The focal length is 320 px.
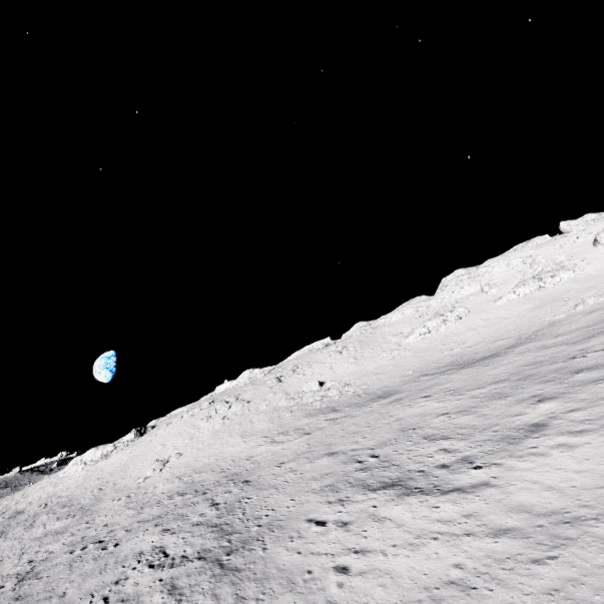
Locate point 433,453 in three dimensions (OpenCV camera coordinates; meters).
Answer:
(7.26, 8.41, 17.97)

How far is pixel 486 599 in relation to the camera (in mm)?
8925

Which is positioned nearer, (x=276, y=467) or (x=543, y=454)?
(x=543, y=454)

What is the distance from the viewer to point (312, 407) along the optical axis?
40.5 metres

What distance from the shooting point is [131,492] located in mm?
33851

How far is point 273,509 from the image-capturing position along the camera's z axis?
17982 mm

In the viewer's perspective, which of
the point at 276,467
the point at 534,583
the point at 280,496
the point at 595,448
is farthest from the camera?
the point at 276,467

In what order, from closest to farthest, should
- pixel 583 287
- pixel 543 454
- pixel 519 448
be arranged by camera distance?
pixel 543 454
pixel 519 448
pixel 583 287

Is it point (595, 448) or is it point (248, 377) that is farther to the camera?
point (248, 377)

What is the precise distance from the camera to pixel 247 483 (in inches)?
916

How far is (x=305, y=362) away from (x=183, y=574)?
1763 inches

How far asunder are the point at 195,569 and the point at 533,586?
13378 millimetres

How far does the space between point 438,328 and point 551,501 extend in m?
43.3

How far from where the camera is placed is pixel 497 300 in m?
53.0

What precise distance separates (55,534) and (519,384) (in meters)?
40.7

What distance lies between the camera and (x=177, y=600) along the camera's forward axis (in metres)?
13.1

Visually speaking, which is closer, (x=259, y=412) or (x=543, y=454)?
(x=543, y=454)

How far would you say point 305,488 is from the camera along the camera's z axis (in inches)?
755

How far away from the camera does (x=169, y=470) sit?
36.5 meters

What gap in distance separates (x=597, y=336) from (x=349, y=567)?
2640 centimetres

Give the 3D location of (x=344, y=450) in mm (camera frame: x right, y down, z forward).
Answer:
(2971, 10546, 22924)

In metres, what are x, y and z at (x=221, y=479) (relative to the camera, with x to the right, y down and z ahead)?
(-6.65, 14.74, 26.77)

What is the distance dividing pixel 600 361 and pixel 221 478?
28.5 m
